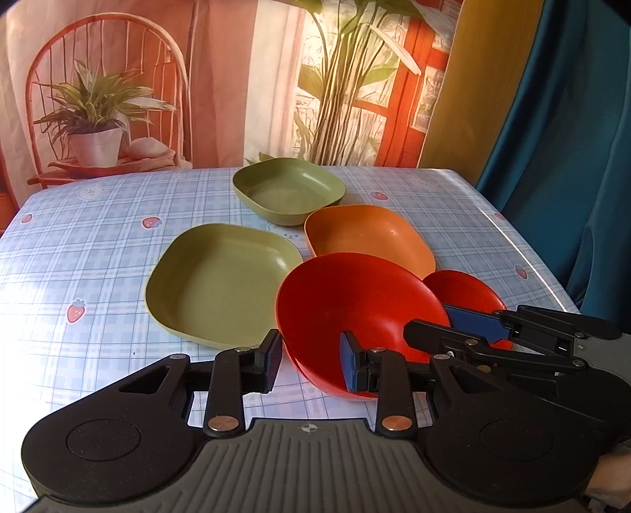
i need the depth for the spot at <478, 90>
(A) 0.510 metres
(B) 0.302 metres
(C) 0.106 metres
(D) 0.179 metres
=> A
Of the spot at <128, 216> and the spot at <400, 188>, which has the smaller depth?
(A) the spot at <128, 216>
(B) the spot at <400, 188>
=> A
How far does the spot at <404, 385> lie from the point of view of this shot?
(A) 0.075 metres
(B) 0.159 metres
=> A
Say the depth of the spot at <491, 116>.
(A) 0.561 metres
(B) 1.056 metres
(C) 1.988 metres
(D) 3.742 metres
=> A
